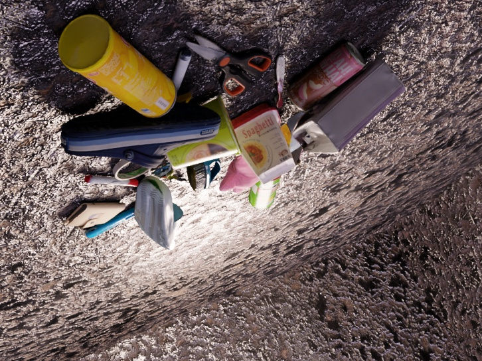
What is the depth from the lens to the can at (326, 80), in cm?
113.7
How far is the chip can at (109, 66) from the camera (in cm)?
80.3
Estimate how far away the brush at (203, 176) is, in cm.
128.4
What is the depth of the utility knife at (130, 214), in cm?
137.9
